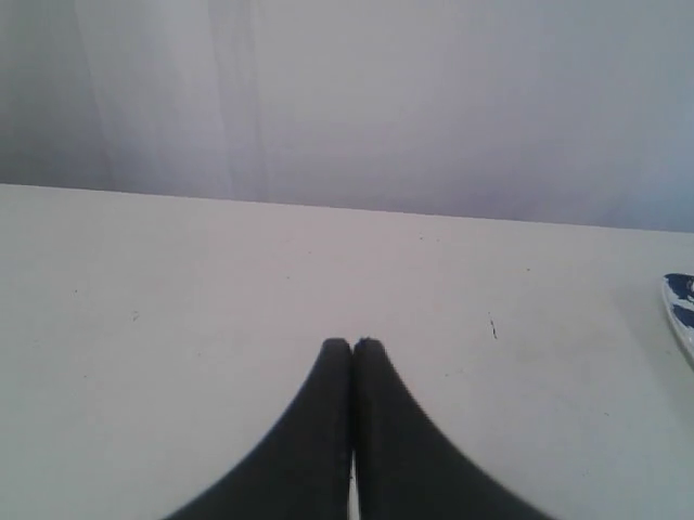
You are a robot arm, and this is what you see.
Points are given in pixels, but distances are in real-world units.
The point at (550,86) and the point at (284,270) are 41.2 cm apart.
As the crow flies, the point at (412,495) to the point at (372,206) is 75.3 cm.
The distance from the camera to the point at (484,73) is 68.1 cm.
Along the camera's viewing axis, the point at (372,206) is 81.2 cm out.
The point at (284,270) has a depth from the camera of 57.4 cm.
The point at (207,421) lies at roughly 36.5 cm from the camera.
